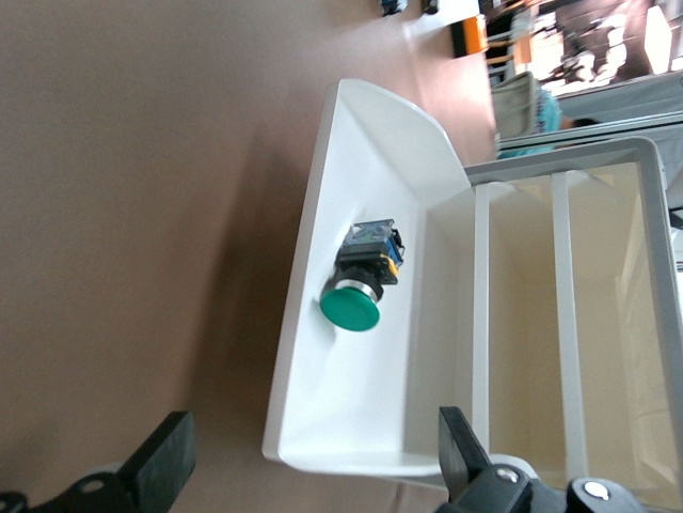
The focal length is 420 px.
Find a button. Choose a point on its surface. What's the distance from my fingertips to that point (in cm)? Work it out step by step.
Where the fingertips would meet: pixel (318, 417), depth: about 16.4 cm
Button: pixel (362, 276), depth: about 26.4 cm
Ahead = object depth - fingertip depth = 26.4 - 16.4 = 10.0 cm
Right of the fingertips: about 2.1 cm
Down from the fingertips: about -5.3 cm
Distance = sqrt(ahead^2 + right^2 + down^2) = sqrt(10.0^2 + 2.1^2 + (-5.3)^2) = 11.5 cm
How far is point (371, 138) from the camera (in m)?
0.33
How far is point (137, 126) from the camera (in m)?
0.25
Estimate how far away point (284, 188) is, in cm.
37.5
